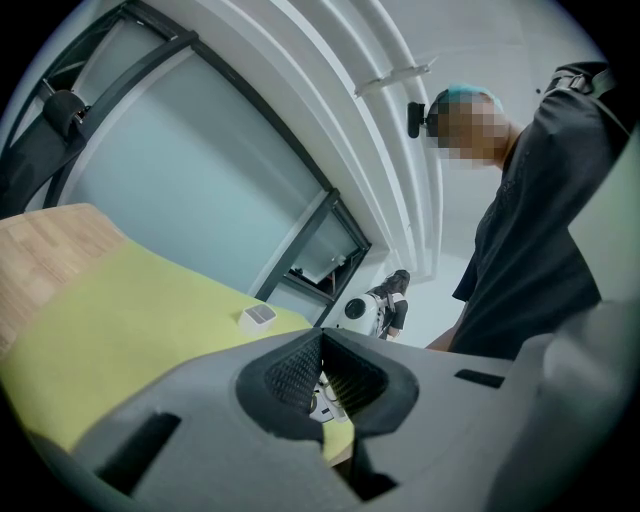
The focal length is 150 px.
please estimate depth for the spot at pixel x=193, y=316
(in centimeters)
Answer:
35.3 cm
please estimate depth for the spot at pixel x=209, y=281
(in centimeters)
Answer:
60.3 cm
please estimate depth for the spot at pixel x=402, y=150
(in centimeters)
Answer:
78.1 cm
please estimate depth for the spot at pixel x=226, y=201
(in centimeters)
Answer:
86.6 cm
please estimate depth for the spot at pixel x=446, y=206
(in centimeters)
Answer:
223.7 cm
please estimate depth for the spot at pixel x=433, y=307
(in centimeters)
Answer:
183.9 cm
